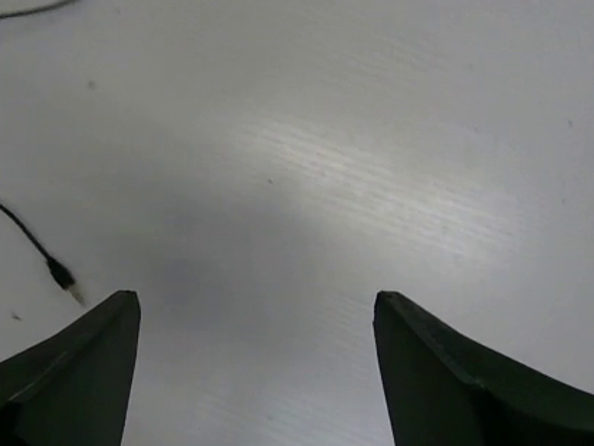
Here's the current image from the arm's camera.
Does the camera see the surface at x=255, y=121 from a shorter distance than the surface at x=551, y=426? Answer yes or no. no
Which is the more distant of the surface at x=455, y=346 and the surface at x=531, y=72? surface at x=531, y=72
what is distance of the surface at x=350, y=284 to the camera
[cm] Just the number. 32.4
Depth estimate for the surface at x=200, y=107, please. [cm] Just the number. 31.4
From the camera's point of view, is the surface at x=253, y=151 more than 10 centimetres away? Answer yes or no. yes
